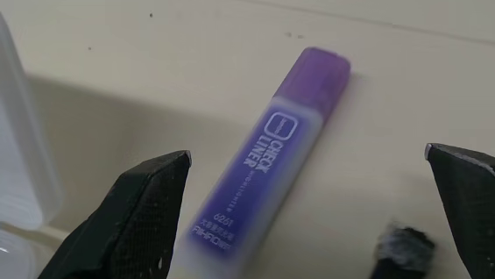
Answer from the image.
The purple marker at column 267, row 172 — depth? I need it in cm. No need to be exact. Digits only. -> 14
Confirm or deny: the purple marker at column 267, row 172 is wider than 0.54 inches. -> yes
